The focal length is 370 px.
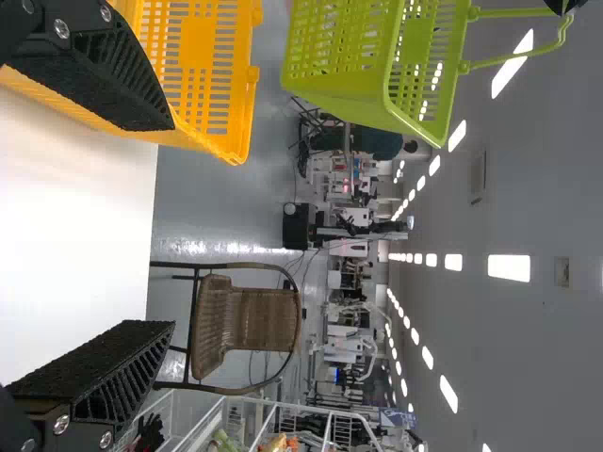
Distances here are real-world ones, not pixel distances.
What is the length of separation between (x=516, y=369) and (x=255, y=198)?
3.317 m

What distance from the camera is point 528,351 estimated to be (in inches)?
146.90

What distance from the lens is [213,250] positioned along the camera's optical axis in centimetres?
259.9

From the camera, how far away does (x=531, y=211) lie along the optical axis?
12.390 ft

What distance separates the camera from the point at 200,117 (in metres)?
0.511

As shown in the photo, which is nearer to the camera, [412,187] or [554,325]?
[554,325]

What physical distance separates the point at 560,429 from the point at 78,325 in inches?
154.06

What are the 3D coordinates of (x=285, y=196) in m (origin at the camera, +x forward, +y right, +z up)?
(4.770, -0.253, 0.353)

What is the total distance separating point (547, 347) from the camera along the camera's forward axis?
10.957 feet

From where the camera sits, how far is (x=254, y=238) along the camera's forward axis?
11.522ft

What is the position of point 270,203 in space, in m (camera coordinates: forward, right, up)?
(4.051, -0.378, 0.218)

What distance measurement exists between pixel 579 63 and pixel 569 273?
176.0 centimetres

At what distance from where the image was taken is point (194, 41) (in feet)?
1.688

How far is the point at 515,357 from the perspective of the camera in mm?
3996

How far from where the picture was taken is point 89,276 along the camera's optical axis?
0.504m

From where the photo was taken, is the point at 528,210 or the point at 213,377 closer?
the point at 213,377

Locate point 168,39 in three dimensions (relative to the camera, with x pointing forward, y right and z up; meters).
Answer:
(0.518, -0.193, 0.261)

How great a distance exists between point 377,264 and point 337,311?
56.42 inches

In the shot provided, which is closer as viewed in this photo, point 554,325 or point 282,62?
point 554,325

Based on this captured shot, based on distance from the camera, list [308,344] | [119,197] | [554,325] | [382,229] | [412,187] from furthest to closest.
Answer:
1. [412,187]
2. [308,344]
3. [382,229]
4. [554,325]
5. [119,197]

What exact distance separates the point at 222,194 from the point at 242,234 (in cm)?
55.3

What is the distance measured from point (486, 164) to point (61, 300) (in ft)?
18.353

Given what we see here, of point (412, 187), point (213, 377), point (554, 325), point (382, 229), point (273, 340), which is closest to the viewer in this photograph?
point (273, 340)
